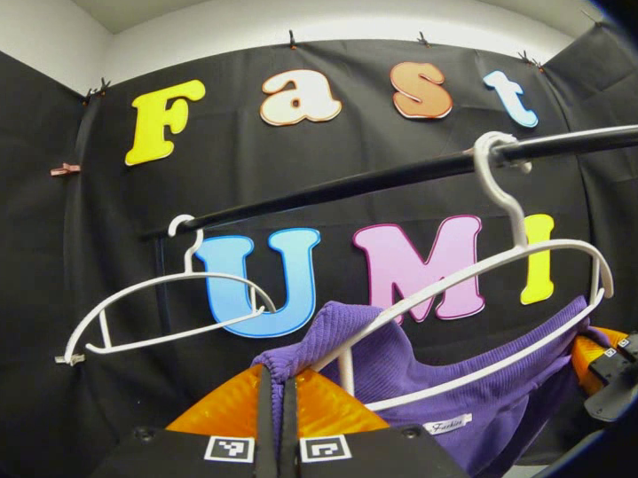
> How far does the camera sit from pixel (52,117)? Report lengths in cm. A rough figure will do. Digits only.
58
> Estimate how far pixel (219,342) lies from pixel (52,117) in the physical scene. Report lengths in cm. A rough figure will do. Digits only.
106
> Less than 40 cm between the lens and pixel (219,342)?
Nope.
